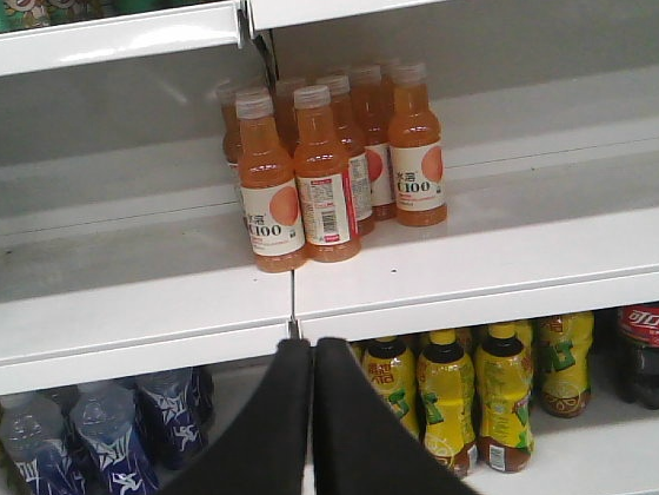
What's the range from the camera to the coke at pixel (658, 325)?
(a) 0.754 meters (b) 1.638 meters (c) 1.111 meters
(a)
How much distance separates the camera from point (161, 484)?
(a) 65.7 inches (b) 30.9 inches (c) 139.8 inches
(b)
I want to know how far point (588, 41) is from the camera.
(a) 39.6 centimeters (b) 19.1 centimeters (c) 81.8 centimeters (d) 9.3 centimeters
(c)
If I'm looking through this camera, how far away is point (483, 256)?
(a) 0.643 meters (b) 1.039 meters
(a)
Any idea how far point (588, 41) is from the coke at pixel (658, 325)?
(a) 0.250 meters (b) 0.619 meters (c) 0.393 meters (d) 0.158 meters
(c)
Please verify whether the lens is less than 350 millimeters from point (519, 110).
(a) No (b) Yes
(a)
